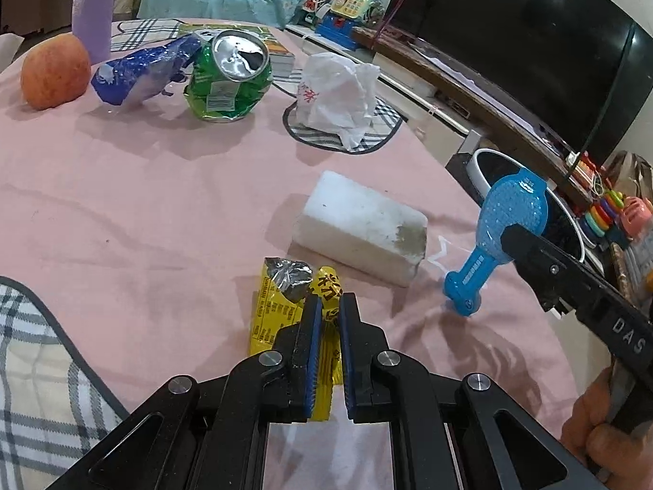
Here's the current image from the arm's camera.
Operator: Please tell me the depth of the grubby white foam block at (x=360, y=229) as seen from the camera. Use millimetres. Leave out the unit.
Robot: 167
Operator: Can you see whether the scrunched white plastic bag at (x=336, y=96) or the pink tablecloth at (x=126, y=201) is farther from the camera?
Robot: scrunched white plastic bag
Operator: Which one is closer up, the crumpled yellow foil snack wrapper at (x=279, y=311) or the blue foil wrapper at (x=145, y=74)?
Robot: crumpled yellow foil snack wrapper
